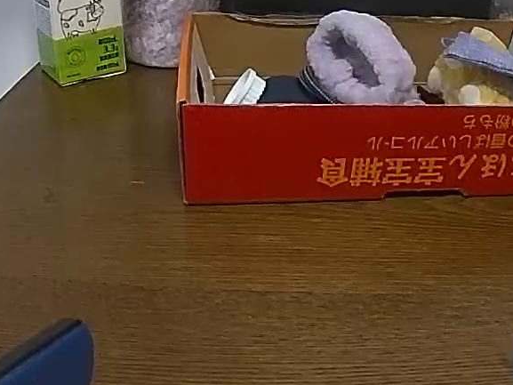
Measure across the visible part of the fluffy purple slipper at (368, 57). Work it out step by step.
Physical span ~ 8.0 cm
Endpoints: (307, 57), (410, 57)
Span in pixels = 410 - 307 = 103 px
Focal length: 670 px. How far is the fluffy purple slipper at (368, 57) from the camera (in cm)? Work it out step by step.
Depth = focal length * physical span / span in pixels = 670 * 8.0 / 103 = 52.0 cm
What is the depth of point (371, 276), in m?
0.370
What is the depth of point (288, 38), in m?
0.613
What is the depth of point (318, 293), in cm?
35.3
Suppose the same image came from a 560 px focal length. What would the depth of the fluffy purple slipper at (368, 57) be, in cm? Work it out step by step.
Depth = focal length * physical span / span in pixels = 560 * 8.0 / 103 = 43.5 cm
